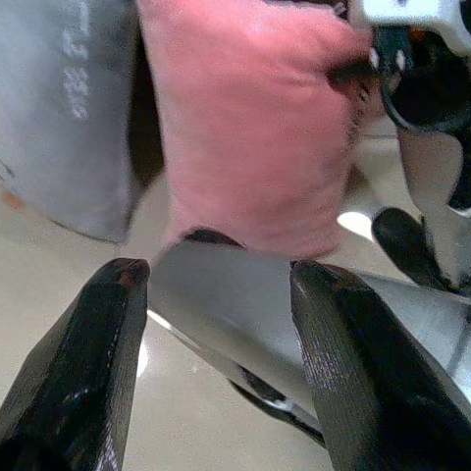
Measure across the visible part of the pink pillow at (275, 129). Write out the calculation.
Physical span ~ 21.2 cm
Edges: (162, 129), (353, 129)
Apparent span = 353 - 162 = 191 px
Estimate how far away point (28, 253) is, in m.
0.63
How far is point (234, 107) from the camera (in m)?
0.39
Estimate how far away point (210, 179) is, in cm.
46.5
